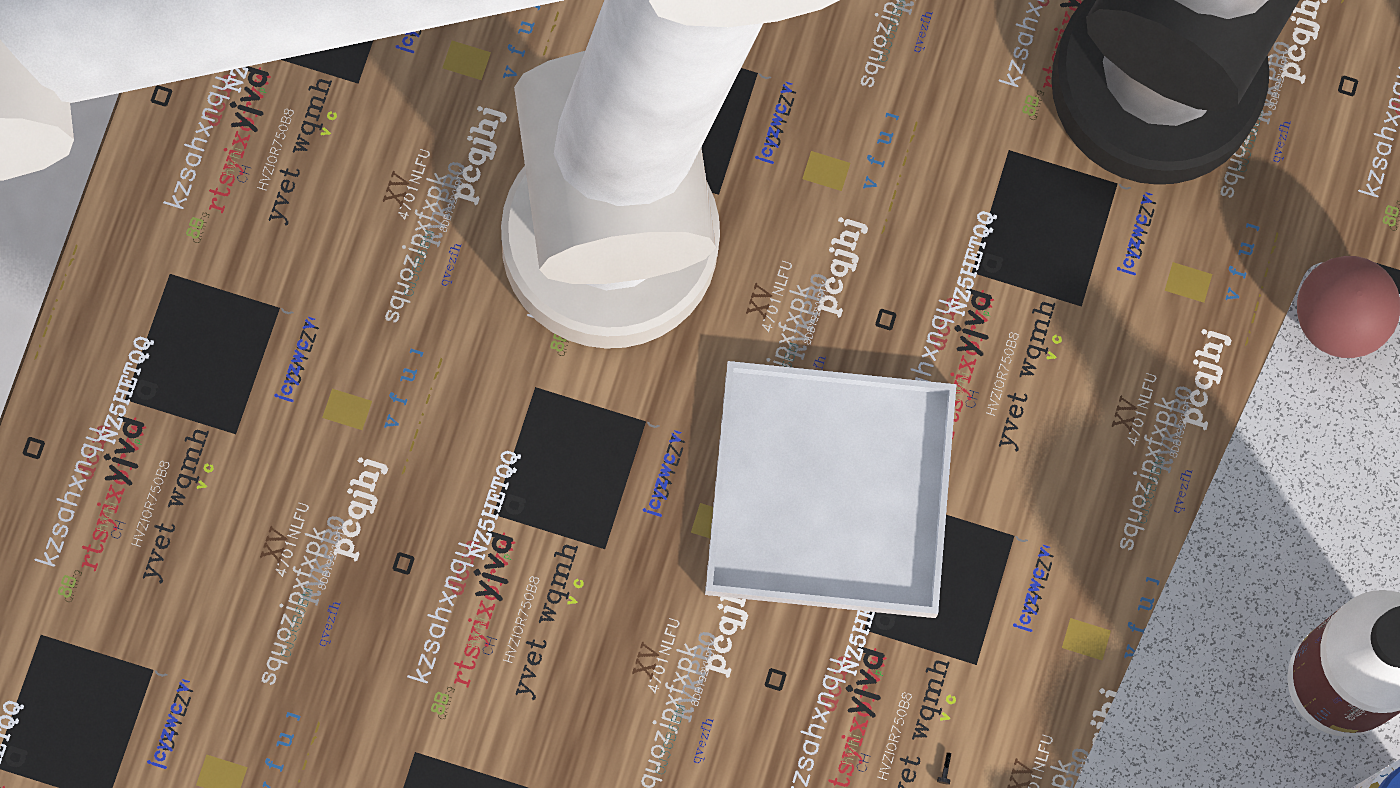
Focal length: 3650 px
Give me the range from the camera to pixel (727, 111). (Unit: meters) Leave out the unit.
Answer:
2.07
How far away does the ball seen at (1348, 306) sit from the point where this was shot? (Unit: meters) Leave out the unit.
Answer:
2.00
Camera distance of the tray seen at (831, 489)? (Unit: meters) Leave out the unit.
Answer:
2.01
